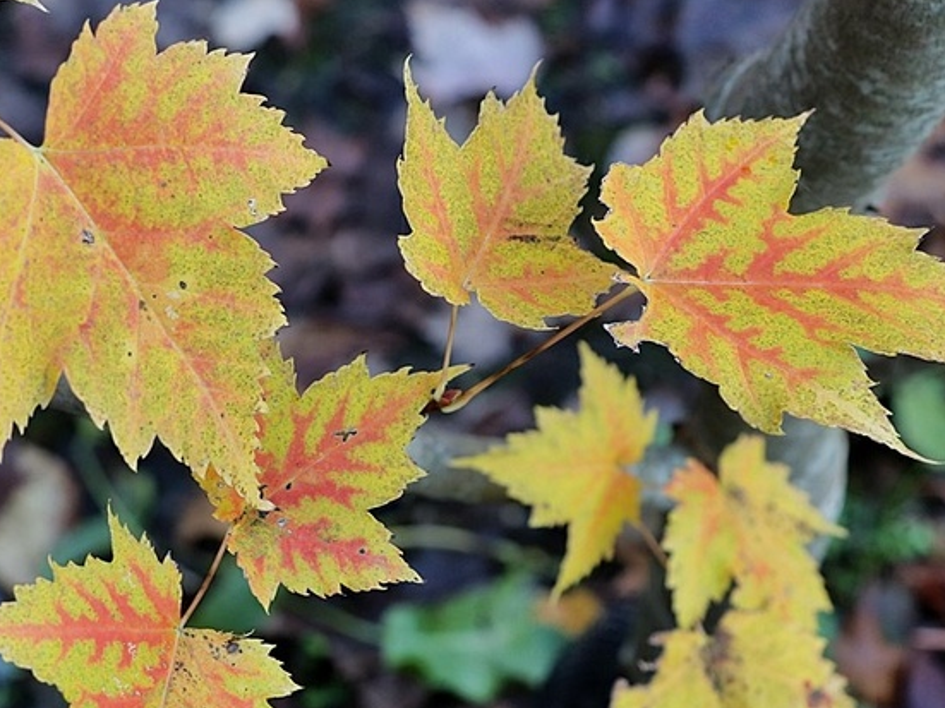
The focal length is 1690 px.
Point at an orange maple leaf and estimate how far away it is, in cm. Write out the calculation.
Location: (131, 251)
Opposite edges: (131, 465), (151, 6)
Size in pixels = √((151 − 131)² + (465 − 6)²) = 459 px
Actual size ≈ 9.2 cm
Depth = focal length × actual size / size in pixels = 1690 × 9.2 / 459 = 33.9 cm
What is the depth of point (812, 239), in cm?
35.2
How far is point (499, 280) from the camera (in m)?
0.371
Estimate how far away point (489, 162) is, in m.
0.371
